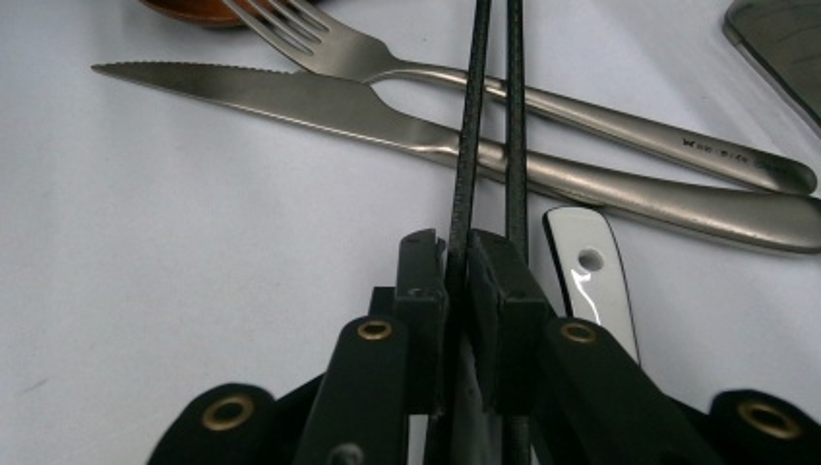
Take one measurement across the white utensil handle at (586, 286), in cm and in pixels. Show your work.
Physical size ≈ 1.3 cm
Endpoints: (566, 291), (621, 279)
Size in the image = √((621 − 566)² + (291 − 279)²) = 56 px
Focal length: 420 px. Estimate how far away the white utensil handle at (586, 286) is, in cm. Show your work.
Distance from the camera = focal length × physical size ÷ size in the image = 420 × 1.3 ÷ 56 = 9.8 cm
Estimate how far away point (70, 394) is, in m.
0.10
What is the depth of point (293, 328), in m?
0.11
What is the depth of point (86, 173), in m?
0.13
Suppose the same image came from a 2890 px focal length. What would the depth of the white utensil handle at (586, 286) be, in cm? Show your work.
Distance from the camera = focal length × physical size ÷ size in the image = 2890 × 1.3 ÷ 56 = 67.1 cm
